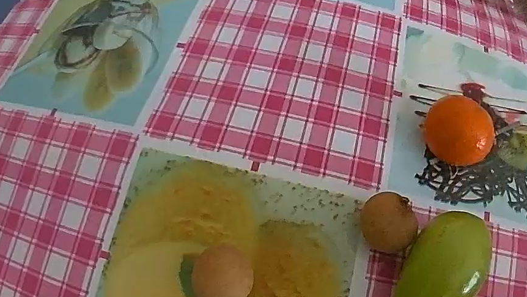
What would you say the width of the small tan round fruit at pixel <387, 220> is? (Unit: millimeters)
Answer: 24 mm
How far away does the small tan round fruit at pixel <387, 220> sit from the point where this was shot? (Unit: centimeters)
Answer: 15 cm
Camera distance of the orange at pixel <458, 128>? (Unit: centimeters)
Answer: 17 cm
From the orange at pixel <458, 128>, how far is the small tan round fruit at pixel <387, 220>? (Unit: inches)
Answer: 2 in
